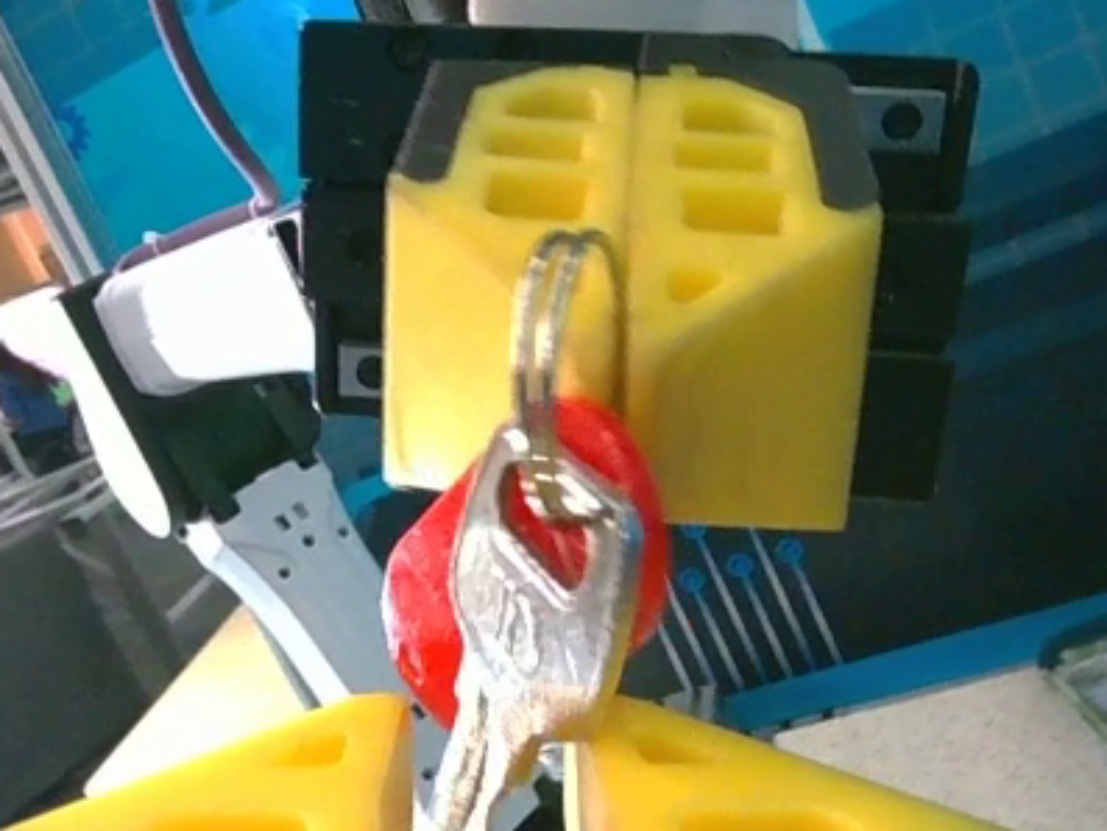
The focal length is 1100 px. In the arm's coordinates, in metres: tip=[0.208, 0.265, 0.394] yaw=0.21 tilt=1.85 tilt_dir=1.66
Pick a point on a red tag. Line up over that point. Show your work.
Red tag: pixel (425, 637)
Where the gripper would land: (485, 745)
Gap right in the picture ≈ -0.001 m
Gap up in the picture ≈ 0.000 m
Picture right, in the arm's axes = (cos(yaw), sin(yaw)) = (cos(0.21), sin(0.21)) = (0.978, 0.208)
Picture up, in the arm's axes = (-sin(yaw), cos(yaw)) = (-0.208, 0.978)
Move = gap right × picture right + gap up × picture up = -0.001 × (0.978, 0.208) + 0.000 × (-0.208, 0.978) = (-0.001, 0.000) m
Target = tip + move = (0.208, 0.265) + (-0.001, 0.000) = (0.207, 0.265) m
Distance to move = √((-0.001)² + 0.000²) = 0.001 m
Lined up to begin with (within 0.02 m)? 0.001 < 0.02, so yes
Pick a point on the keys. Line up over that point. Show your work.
Keys: pixel (522, 612)
Where the gripper would land: (485, 745)
Gap right in the picture ≈ 0.009 m
Gap up in the picture ≈ -0.009 m, after correcting for the viewing angle (in raw pixels, the point is above the landing spot)
Picture right, in the arm's axes = (cos(yaw), sin(yaw)) = (cos(0.21), sin(0.21)) = (0.978, 0.208)
Picture up, in the arm's axes = (-sin(yaw), cos(yaw)) = (-0.208, 0.978)
Move = gap right × picture right + gap up × picture up = 0.009 × (0.978, 0.208) + (-0.009) × (-0.208, 0.978) = (0.011, -0.007) m
Target = tip + move = (0.208, 0.265) + (0.011, -0.007) = (0.219, 0.258) m
Distance to move = √(0.011² + (-0.007)²) = 0.013 m
Lined up to begin with (within 0.02 m)? 0.013 < 0.02, so yes
